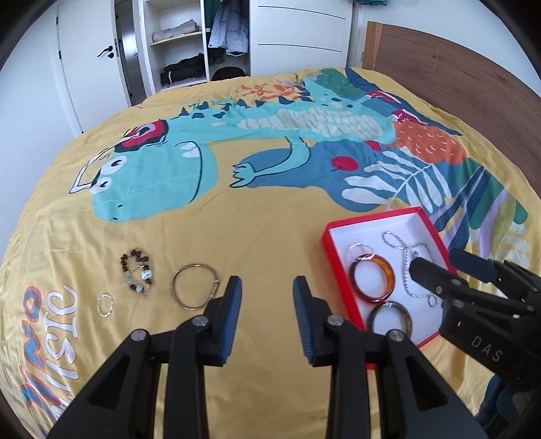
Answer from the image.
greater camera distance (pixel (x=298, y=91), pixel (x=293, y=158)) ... pixel (x=298, y=91)
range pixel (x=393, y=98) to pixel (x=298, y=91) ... 0.389 meters
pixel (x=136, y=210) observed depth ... 0.337 meters
